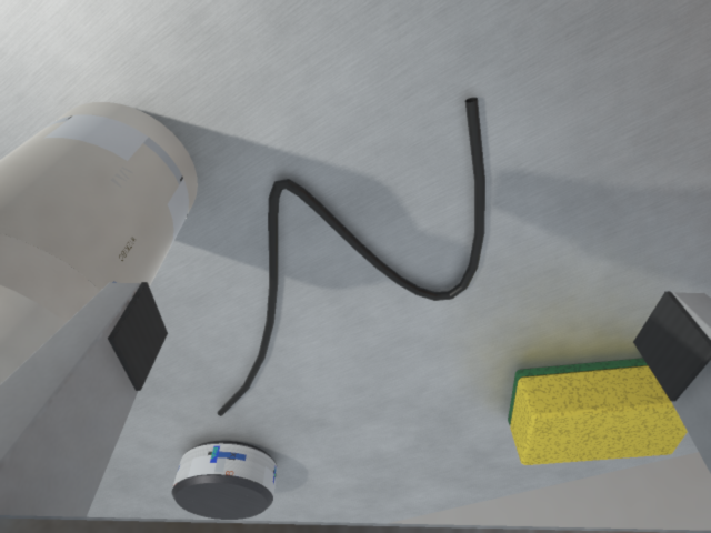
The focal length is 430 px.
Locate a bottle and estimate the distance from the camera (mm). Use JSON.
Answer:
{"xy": [84, 217], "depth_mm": 131}

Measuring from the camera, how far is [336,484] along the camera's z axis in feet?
1.386

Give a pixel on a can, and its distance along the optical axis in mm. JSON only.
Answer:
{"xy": [224, 480], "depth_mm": 338}

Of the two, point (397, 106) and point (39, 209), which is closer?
point (39, 209)

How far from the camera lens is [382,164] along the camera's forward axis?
20.0cm

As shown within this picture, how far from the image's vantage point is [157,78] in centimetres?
17.4

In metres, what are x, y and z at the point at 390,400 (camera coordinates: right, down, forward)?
(0.027, 0.103, 0.327)

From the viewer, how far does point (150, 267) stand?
0.512ft

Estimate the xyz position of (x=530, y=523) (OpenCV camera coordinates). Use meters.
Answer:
(0.231, 0.339, 0.561)

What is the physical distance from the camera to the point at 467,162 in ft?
0.655

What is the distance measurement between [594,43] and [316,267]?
0.163 metres

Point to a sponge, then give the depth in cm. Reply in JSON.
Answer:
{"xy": [591, 413], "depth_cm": 27.2}

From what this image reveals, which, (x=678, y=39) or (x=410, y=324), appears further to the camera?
(x=410, y=324)

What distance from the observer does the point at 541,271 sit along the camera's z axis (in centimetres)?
24.4

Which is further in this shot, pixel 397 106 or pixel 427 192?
pixel 427 192

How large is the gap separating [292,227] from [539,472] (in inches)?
14.04

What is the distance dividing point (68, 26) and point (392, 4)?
0.404 ft

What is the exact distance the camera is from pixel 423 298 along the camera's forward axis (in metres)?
0.257

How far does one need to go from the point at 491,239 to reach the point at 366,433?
21.3 cm

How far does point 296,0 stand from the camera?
0.515 feet
